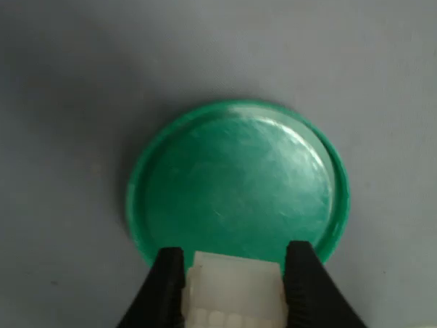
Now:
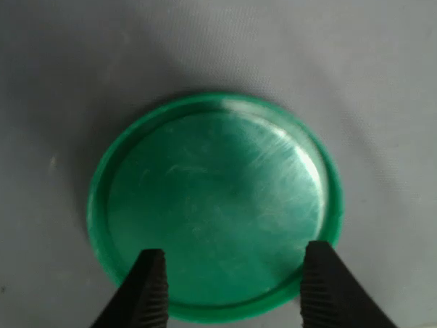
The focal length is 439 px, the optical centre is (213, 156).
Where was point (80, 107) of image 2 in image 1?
[117, 119]
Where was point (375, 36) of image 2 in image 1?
[364, 42]
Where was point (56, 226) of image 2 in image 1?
[101, 224]
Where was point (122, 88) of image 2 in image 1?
[152, 101]
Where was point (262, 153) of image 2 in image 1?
[275, 148]
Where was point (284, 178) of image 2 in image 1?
[295, 170]
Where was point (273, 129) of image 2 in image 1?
[282, 127]
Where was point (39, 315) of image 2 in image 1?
[89, 304]
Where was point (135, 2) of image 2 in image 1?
[159, 29]
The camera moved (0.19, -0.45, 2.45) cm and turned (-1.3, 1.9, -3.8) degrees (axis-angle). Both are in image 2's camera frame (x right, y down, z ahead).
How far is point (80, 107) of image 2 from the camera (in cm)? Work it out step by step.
Same point in image 1: (117, 119)
Lens distortion: small
With the camera's turn undone = (117, 119) rotated by (1.3, -1.9, 3.8) degrees = (104, 102)
Disparity in x = 104 - 80 = 24 px
Pixels from centre = 104 - 213 = -109 px
Depth = (focal length * move right - pixels from centre * move ahead) / disparity = (439 * 0.19 - (-109) * 2.45) / 24 = (83.41 - (-267.05)) / 24 = 350.46 / 24 = 14.6 cm
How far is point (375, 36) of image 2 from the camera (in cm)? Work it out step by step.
Same point in image 1: (364, 42)
Lens distortion: small
With the camera's turn undone = (364, 42) rotated by (1.3, -1.9, 3.8) degrees = (356, 42)
Disparity in x = 356 - 375 = -19 px
Pixels from centre = 356 - 213 = 143 px
Depth = (focal length * move right - pixels from centre * move ahead) / disparity = (439 * 0.19 - 143 * 2.45) / (-19) = (83.41 - 350.35) / (-19) = -266.94 / (-19) = 14.0 cm
